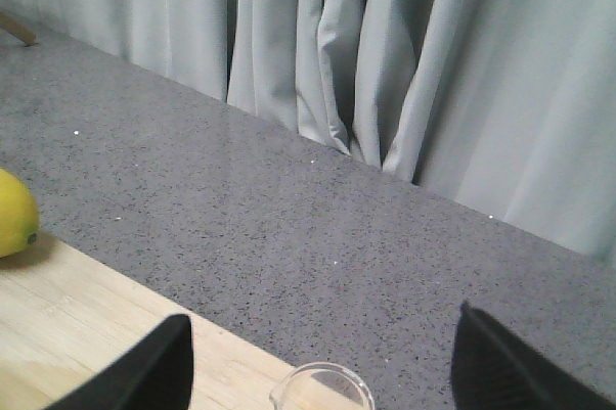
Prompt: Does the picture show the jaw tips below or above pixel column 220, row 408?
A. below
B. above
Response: B.

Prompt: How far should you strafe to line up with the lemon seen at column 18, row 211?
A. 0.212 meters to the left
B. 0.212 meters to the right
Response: A.

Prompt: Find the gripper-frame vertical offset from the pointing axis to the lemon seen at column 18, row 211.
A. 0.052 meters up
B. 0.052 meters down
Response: B.

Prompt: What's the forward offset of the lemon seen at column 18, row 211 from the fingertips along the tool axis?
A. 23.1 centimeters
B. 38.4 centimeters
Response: A.

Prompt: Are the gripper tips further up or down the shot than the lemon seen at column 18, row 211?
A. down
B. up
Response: A.

